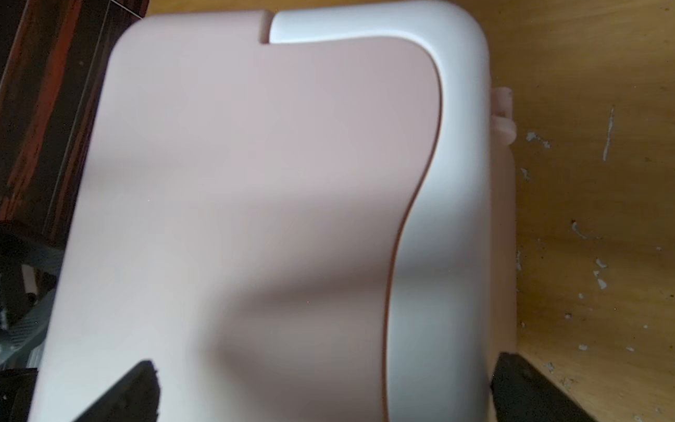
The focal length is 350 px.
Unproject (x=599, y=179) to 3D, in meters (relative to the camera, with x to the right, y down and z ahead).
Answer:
(0.160, -0.019, 0.221)

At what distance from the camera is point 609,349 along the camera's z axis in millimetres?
210

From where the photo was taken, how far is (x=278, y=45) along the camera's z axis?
0.116 m

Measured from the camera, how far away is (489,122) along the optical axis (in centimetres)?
10.4

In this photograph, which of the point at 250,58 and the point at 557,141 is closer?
the point at 250,58

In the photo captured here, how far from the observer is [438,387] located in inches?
3.75

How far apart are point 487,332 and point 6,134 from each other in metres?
0.759

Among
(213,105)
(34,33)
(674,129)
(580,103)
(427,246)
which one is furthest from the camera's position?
(34,33)

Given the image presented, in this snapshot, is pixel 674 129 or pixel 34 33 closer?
pixel 674 129

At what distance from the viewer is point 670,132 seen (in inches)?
8.12

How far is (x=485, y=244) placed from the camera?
0.100 metres

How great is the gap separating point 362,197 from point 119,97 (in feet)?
0.349

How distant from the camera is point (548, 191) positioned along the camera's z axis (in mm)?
234

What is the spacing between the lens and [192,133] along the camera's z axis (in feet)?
0.393

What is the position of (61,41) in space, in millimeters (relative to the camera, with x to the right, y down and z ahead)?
(-499, -285, 582)

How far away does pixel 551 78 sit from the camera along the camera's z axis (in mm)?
241

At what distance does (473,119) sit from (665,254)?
178 mm

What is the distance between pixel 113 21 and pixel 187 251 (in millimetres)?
753

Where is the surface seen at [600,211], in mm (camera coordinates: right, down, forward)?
(158, -1, 219)

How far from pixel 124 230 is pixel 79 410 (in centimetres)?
5.8

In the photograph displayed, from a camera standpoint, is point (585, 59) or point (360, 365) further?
point (585, 59)

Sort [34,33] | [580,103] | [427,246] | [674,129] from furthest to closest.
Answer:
[34,33] → [580,103] → [674,129] → [427,246]

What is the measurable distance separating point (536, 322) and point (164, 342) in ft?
0.704
